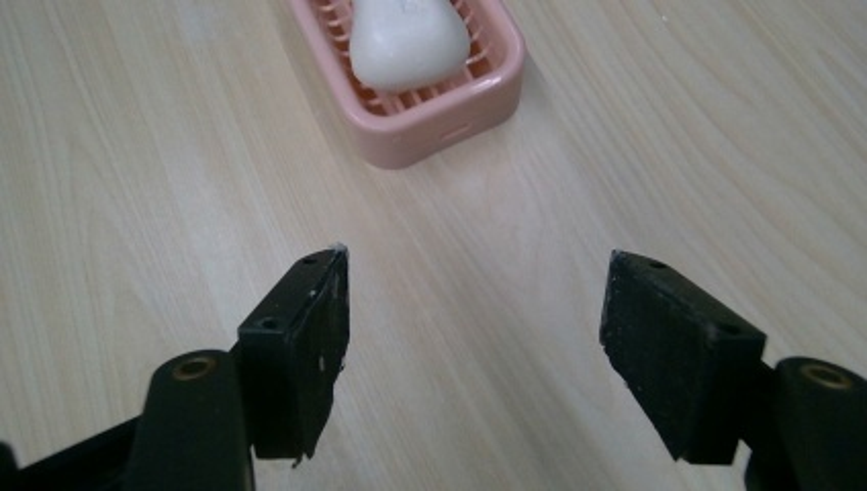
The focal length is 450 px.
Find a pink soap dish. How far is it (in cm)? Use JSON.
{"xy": [407, 123], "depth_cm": 18.3}
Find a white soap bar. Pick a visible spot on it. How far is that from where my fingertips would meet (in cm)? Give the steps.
Where the fingertips would meet: at (467, 271), depth ≈ 11.2 cm
White soap bar: at (409, 35), depth ≈ 17.5 cm
Ahead = object depth - fingertip depth = 17.5 - 11.2 = 6.3 cm
Right of the fingertips ≈ -1.8 cm
Down from the fingertips ≈ -8.9 cm
Total distance = sqrt(ahead^2 + right^2 + down^2) = sqrt(6.3^2 + (-1.8)^2 + (-8.9)^2) = 11.1 cm
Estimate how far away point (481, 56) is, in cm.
20.7
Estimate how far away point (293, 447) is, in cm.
7.2
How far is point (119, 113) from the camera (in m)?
0.226
